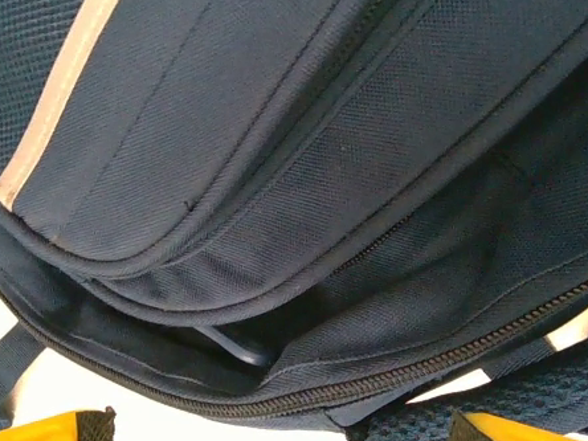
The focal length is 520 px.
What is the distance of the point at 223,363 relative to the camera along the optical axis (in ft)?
0.528

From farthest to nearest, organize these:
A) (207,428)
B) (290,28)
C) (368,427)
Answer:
(207,428)
(368,427)
(290,28)

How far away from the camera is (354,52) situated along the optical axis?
4.39 inches

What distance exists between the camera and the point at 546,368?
132mm

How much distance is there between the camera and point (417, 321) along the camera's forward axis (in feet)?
0.434

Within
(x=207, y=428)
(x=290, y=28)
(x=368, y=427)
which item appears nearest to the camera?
(x=290, y=28)

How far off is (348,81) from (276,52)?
17 millimetres

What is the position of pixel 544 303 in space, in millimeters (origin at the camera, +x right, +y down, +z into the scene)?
(58, 19, 122)

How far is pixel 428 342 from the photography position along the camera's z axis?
130 mm

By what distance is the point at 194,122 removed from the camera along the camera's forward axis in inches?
4.89

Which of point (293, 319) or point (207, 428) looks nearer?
point (293, 319)

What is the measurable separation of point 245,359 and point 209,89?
0.267 feet

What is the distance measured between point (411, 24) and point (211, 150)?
51 mm

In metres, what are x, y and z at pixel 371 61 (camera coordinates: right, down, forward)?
(0.016, -0.033, 0.112)

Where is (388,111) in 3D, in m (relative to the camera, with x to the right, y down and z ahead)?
(0.020, -0.023, 0.114)

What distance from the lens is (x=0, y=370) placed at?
0.896 feet

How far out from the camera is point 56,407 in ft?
0.885

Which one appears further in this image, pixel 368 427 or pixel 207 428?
pixel 207 428

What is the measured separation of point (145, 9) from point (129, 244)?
0.059 m

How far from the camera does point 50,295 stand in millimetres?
189

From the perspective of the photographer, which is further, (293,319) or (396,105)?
(293,319)

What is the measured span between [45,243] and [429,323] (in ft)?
0.371

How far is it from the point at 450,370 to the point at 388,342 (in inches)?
0.75
